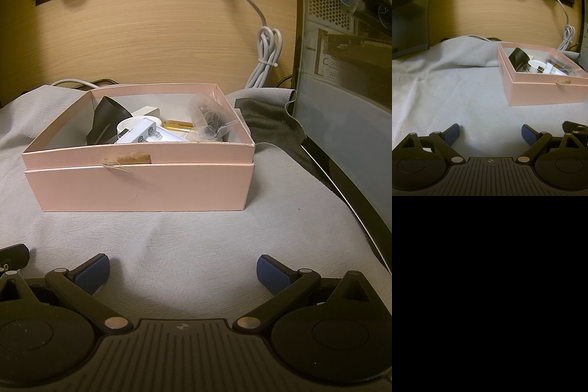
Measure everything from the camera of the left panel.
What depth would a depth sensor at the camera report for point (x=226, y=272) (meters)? 0.153 m.
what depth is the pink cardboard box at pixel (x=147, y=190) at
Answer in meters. 0.184 m.
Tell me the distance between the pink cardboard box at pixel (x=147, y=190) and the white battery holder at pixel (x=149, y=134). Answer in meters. 0.068 m.
